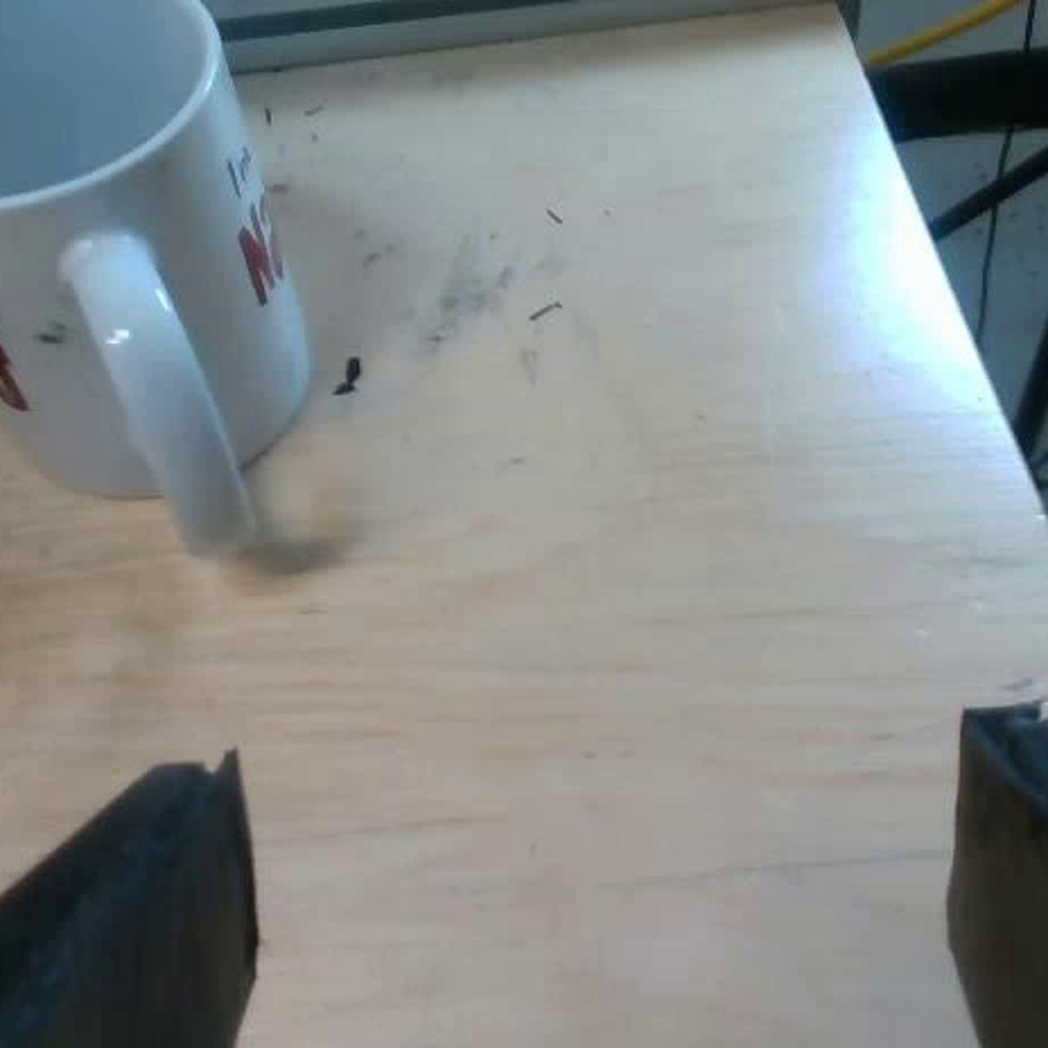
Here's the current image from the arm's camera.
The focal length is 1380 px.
**How wide does the handle seen at (x=161, y=405) measure?**
~1.7 centimetres

**Before I go further, how long is the handle seen at (x=161, y=405)?**
~7.0 centimetres

**please estimate depth for the bench seen at (x=680, y=552)**
~33.0 centimetres

